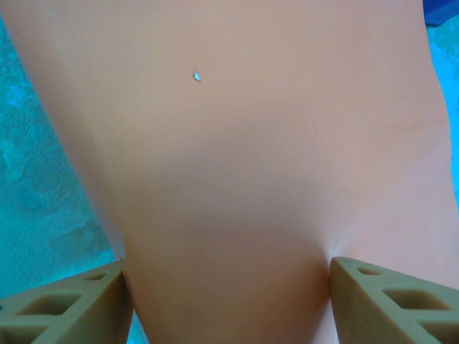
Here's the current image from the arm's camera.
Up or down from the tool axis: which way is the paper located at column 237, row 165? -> up
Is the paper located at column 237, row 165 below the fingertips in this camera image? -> No.
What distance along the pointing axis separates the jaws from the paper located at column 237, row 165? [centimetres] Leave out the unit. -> 1.0
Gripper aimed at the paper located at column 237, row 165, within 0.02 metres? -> No.
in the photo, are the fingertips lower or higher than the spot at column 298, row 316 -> Higher.
